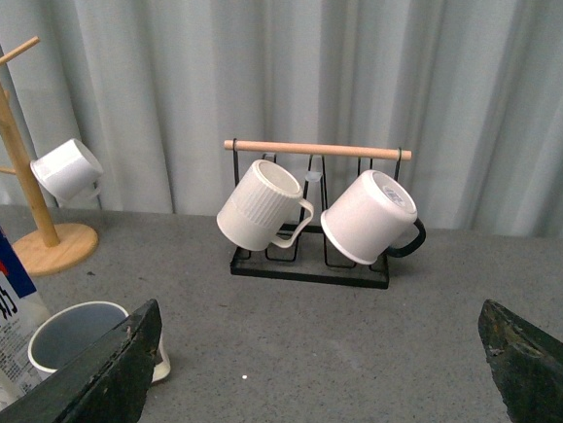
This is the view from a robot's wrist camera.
1. Does the surface at column 407, row 153 lie beyond 200 millimetres of the camera? (yes/no)
yes
2. Find the real distance, not the image one, between the surface at column 380, row 414 and the surface at column 299, row 311. A rough figure will do. Say it as you would aloud.
one hundred sixty millimetres
3. Are the camera and the surface at column 299, row 311 separated by more than 400 millimetres? (yes/no)
yes
